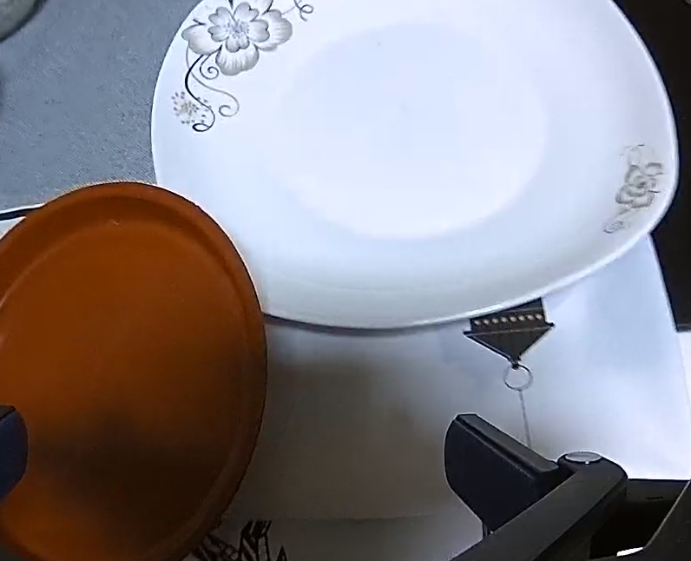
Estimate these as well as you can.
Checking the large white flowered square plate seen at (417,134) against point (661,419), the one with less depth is point (661,419).
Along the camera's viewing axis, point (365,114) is 27.8 cm out.
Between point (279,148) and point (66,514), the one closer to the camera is point (66,514).
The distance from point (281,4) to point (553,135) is 14.5 cm.
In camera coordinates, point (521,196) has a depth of 25.0 cm.
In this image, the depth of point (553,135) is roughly 25.8 cm.
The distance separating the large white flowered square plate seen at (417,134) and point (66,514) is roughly 20.0 cm.
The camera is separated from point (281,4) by 29.9 cm.
